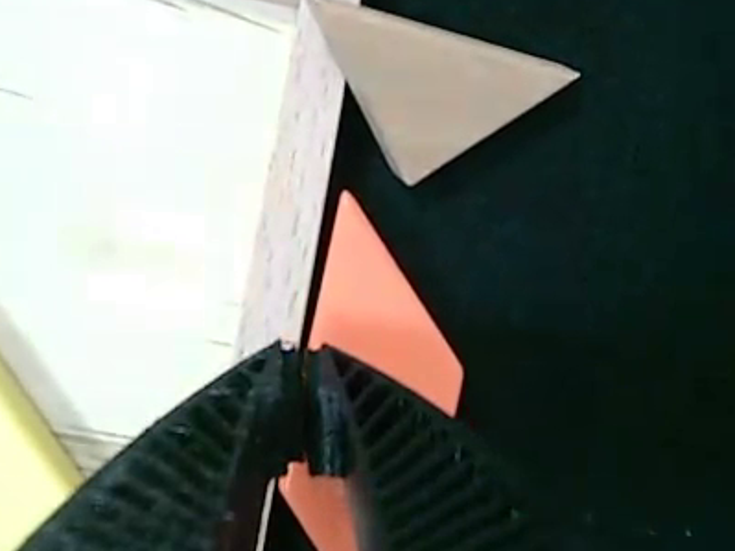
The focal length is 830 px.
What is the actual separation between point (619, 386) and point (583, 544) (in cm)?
5.7

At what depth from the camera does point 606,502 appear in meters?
0.142

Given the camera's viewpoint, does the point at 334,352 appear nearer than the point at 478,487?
No

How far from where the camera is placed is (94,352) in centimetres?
14.1

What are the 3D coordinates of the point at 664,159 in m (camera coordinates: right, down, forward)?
(0.052, -0.020, 0.145)

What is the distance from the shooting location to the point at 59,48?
0.142 metres

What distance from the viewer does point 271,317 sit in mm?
140

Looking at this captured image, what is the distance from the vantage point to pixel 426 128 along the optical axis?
0.463ft

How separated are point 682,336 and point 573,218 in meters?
0.028

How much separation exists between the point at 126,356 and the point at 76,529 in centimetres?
5.1

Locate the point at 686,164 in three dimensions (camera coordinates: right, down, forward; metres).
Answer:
(0.056, -0.020, 0.145)

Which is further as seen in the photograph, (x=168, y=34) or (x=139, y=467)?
(x=168, y=34)

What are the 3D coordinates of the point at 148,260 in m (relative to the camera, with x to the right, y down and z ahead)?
(-0.037, -0.002, 0.142)

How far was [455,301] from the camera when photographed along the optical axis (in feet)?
0.468

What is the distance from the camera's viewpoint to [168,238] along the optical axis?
14.2 centimetres

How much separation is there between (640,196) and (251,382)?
0.075 meters

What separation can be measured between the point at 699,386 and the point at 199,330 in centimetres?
8.7

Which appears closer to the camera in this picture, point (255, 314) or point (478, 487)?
point (478, 487)

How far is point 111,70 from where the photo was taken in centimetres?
14.2

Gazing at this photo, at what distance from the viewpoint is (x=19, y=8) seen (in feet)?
0.466
